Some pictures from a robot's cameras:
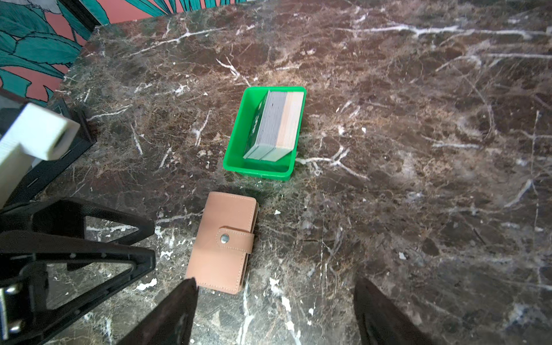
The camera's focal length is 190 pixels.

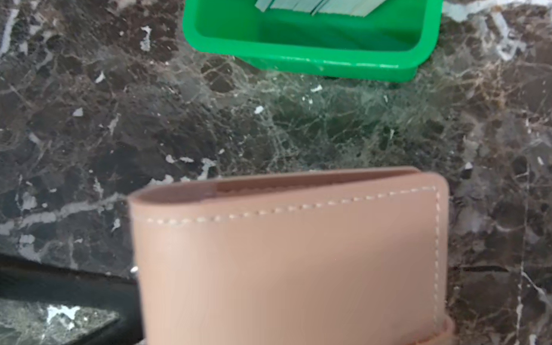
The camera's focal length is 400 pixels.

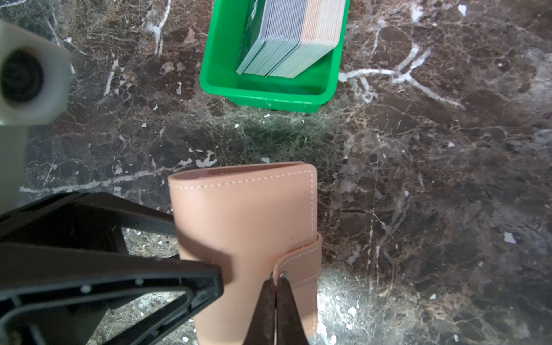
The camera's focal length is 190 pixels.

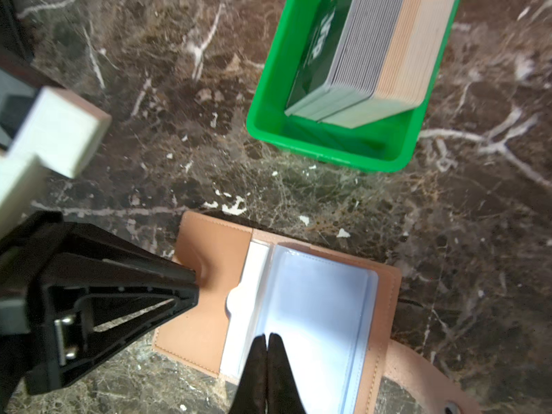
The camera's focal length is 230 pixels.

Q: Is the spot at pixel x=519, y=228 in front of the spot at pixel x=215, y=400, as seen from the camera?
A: yes
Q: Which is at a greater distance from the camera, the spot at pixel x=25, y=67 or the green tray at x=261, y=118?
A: the green tray at x=261, y=118
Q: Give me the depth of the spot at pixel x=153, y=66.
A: 22.7 cm
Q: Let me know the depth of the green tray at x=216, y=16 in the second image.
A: 17.3 cm
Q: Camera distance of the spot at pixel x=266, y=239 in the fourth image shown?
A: 17.0 cm
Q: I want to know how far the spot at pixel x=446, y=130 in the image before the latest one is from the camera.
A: 14.3 cm
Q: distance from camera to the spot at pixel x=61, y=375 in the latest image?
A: 10.8 cm
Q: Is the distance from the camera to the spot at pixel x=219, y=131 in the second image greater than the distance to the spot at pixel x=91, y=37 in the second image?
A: no
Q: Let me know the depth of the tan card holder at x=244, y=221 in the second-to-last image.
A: 9.0 cm
